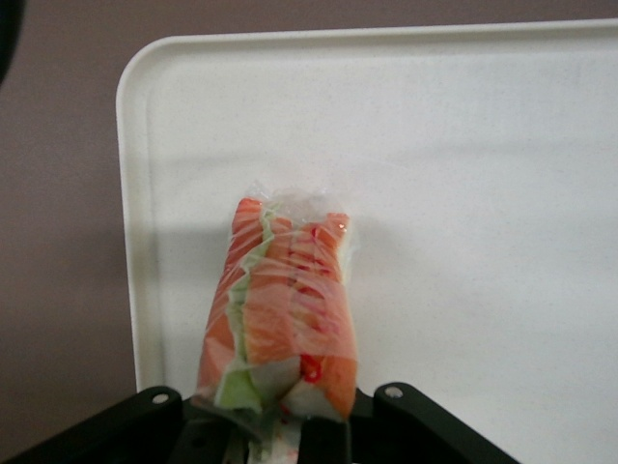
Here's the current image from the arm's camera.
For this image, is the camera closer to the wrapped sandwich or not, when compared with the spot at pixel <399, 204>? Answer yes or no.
yes

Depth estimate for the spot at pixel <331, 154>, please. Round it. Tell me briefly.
The spot at pixel <331, 154> sits about 20 centimeters away.

